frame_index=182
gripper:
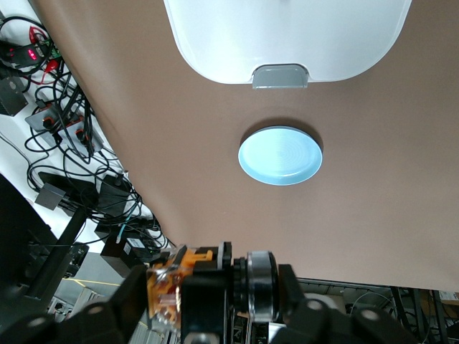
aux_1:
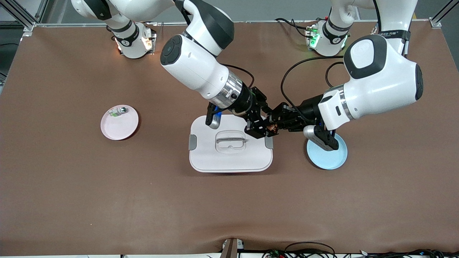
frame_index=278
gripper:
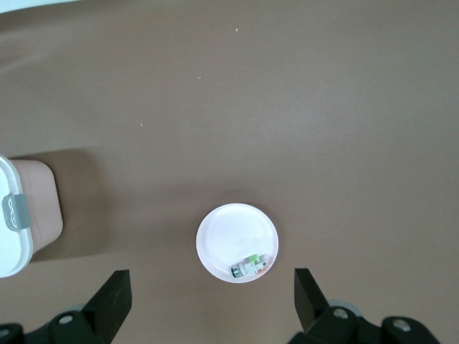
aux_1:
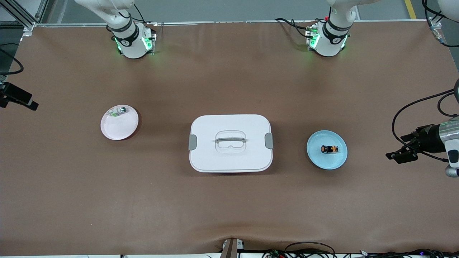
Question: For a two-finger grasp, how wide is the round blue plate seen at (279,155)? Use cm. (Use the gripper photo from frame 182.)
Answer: Measured across, the round blue plate seen at (279,155) comes to 19.0 cm.

